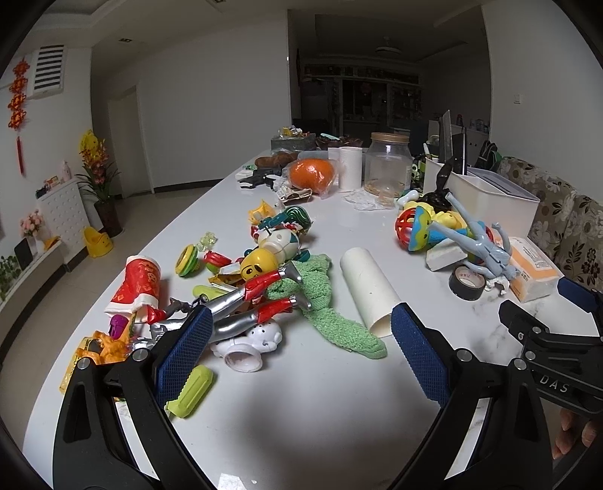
The distance between the lens and the spot at (235, 178) is 699 mm.
Of the two, the spot at (316, 92) and the spot at (221, 147), the one nearest the camera is the spot at (221, 147).
The picture puts the spot at (305, 258) at a depth of 248 mm.
From the viewpoint of this photo, the spot at (456, 171) is 363 mm away.
